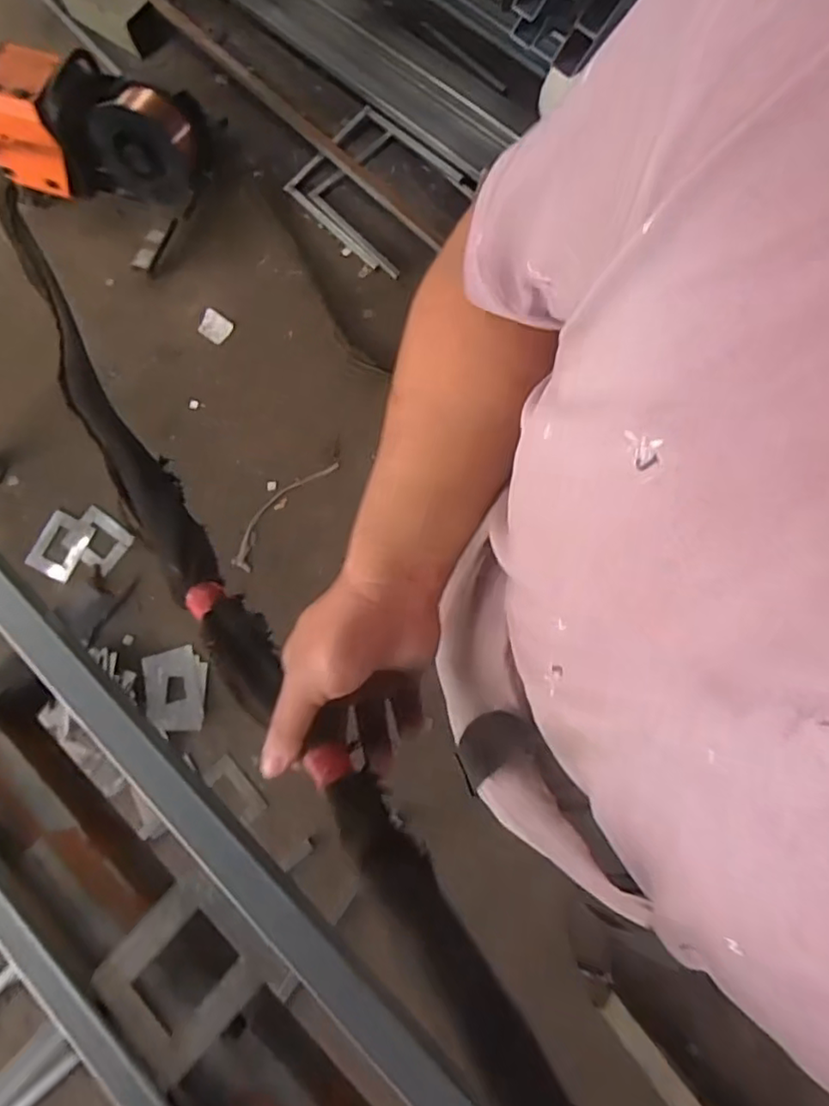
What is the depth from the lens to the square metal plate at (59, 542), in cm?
151.2
